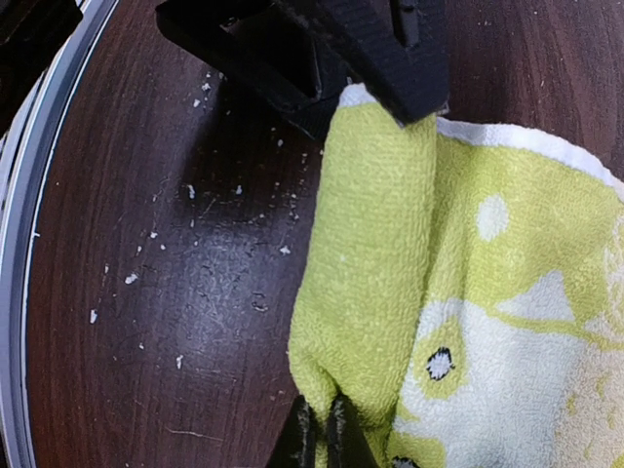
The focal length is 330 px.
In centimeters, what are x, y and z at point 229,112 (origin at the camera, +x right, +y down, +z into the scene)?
(-3.6, -4.9, 12.6)

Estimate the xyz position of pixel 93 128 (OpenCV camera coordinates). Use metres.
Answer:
(-0.120, -0.055, 0.143)

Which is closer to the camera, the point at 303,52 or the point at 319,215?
the point at 319,215

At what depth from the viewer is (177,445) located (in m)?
0.12

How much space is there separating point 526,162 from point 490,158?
0.01 metres

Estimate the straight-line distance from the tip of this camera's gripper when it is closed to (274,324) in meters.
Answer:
0.04

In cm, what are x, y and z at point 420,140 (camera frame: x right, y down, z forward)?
(2.6, -2.2, 7.7)

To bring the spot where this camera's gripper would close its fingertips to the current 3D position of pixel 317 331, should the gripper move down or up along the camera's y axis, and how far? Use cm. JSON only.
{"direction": "up", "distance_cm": 2.8}

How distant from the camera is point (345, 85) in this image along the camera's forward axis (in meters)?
0.11

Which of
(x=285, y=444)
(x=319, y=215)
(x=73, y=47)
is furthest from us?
(x=73, y=47)

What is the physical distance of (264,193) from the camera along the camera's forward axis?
11.9 cm

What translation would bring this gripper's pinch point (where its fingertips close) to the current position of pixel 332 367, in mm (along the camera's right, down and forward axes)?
(3, -18, -8)

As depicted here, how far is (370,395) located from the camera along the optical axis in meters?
0.08

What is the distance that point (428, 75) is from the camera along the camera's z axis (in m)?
0.06

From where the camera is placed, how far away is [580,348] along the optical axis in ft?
0.25

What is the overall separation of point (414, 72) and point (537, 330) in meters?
0.08

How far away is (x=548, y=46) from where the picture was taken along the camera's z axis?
104 millimetres

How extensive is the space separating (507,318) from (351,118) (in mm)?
73

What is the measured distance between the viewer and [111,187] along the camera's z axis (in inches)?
5.30

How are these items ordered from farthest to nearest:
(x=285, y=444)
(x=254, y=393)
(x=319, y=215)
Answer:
(x=254, y=393) > (x=319, y=215) > (x=285, y=444)

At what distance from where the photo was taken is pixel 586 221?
8.0cm

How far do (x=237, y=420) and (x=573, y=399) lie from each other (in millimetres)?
120

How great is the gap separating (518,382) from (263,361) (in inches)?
3.40

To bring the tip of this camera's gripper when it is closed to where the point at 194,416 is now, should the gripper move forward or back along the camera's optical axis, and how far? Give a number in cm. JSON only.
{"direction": "forward", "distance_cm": 2.2}

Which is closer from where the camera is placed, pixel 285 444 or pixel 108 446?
pixel 285 444

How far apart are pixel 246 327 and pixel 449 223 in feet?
0.26

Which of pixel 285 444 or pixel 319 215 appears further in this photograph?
pixel 319 215
